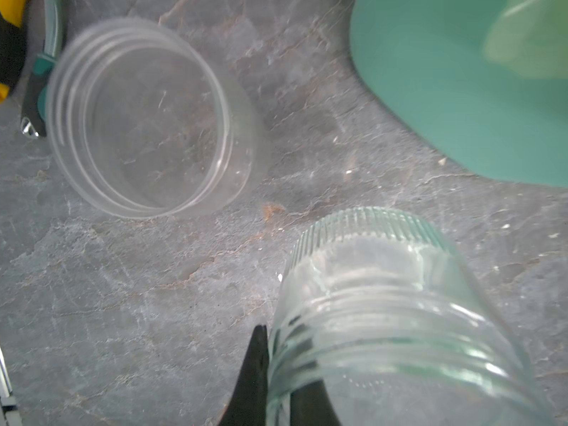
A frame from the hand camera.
(1) dist the spot at (42, 403) to the spot at (294, 160), in centimetres?
Solution: 35.4cm
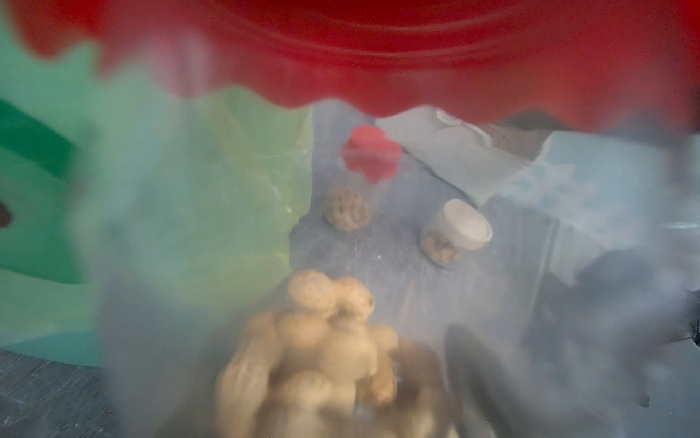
(2) dist the squat beige-lidded jar at (456, 234) to the spot at (528, 275), in centimetres?
Solution: 21.2cm
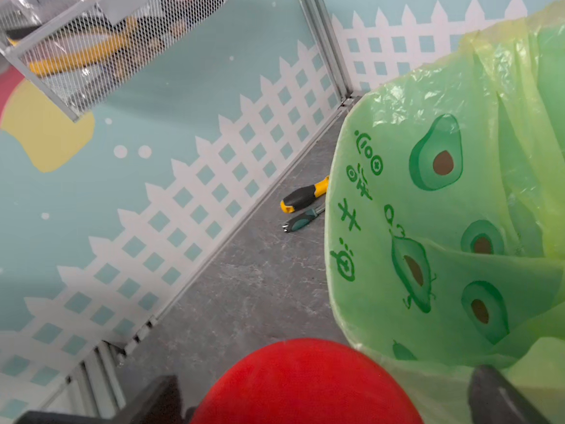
(3) dist the spot at (123, 216) to the spot at (9, 303), in centimetres?
Solution: 19.5cm
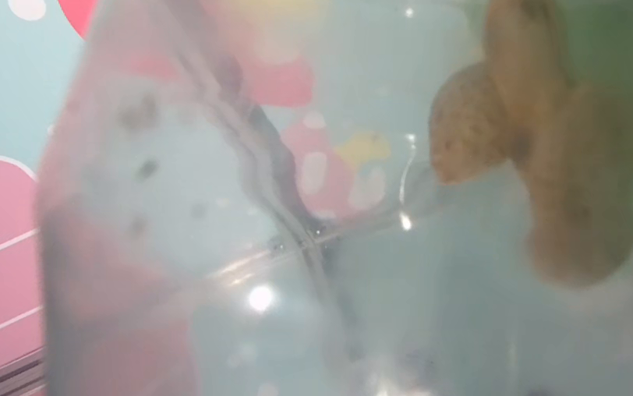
(4) dist the spot at (16, 340) to the spot at (29, 86), in centimetres?
Solution: 39.1cm
